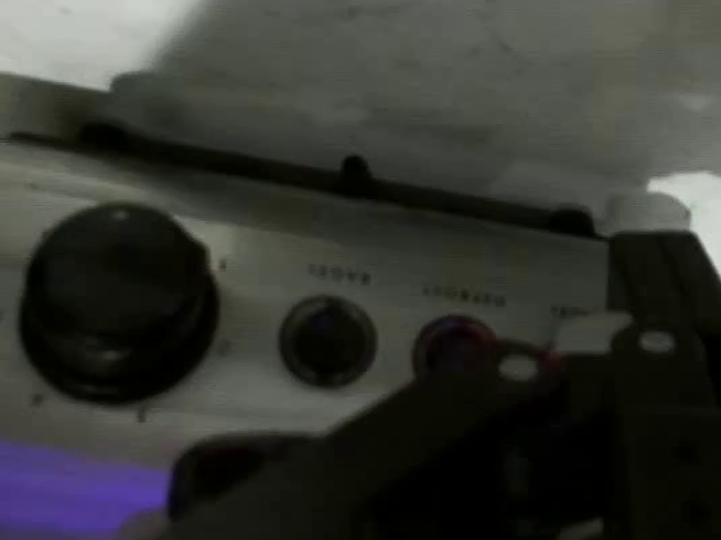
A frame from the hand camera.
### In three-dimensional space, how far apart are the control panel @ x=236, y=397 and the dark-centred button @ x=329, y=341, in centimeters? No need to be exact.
Close to 2 centimeters.

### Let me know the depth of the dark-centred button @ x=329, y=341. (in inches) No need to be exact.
It's 7 inches away.

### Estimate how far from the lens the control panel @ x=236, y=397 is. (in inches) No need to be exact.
Approximately 6 inches.

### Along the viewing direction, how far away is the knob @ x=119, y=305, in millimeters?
Maybe 153 millimeters.

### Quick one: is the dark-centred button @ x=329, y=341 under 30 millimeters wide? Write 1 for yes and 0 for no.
1

